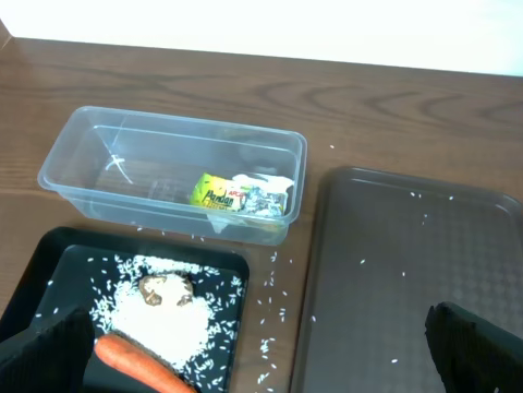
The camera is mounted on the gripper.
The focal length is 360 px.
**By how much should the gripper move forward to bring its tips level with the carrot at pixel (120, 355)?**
0.204 m

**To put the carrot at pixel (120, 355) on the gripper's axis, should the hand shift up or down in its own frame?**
Down

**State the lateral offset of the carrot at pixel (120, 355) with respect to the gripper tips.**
Left 0.158 m

